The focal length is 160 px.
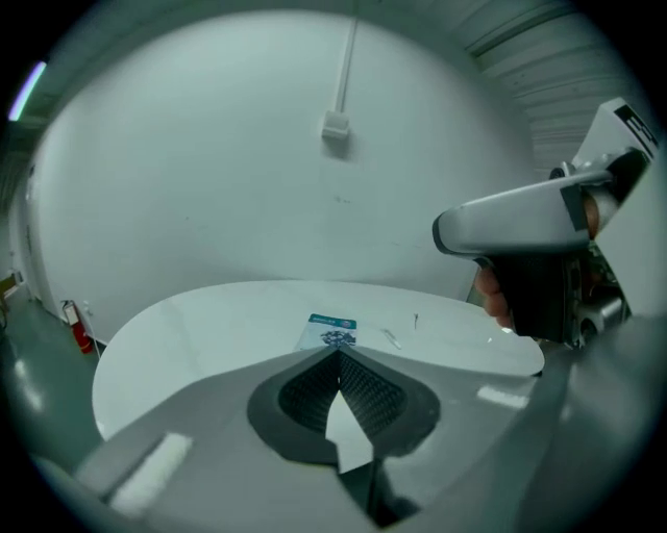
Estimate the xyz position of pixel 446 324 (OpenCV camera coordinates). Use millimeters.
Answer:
(321, 164, 386)

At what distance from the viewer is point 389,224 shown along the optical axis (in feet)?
1.954

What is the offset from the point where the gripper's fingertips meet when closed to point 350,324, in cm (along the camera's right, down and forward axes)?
(2.9, 8.3, 25.4)

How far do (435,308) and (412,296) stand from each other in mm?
101

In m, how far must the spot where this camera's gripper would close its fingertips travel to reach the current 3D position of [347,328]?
0.253

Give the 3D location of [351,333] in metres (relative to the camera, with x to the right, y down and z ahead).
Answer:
(0.036, 0.146, 0.331)

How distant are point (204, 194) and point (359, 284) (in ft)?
2.178

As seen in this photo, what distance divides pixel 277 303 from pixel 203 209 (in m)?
0.430

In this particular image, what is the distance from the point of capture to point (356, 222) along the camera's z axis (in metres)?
0.568

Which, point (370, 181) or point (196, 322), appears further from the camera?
point (370, 181)

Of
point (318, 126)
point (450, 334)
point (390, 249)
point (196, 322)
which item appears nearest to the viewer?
point (196, 322)

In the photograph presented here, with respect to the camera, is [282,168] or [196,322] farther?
[282,168]

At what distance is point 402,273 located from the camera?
2.227 ft

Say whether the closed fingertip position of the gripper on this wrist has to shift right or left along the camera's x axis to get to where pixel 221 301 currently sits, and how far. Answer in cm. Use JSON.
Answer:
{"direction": "left", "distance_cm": 32.0}

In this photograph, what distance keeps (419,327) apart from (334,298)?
0.847ft

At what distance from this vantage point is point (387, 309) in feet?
1.468

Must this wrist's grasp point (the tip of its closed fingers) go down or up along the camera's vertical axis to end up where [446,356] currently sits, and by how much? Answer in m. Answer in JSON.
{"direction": "down", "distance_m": 0.137}

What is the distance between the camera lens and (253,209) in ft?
1.581

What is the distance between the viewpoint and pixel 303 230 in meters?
0.539

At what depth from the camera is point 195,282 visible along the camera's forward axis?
0.503m

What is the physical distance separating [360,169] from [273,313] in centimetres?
54.7

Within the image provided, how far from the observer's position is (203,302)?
349mm

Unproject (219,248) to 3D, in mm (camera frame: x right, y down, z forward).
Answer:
(-419, -71, 492)

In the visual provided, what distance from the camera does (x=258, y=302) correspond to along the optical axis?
404 millimetres

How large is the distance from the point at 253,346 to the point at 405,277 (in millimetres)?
652

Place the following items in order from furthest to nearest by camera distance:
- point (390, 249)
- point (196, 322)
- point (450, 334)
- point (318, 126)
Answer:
point (390, 249)
point (318, 126)
point (450, 334)
point (196, 322)

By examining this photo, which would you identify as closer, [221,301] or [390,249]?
[221,301]
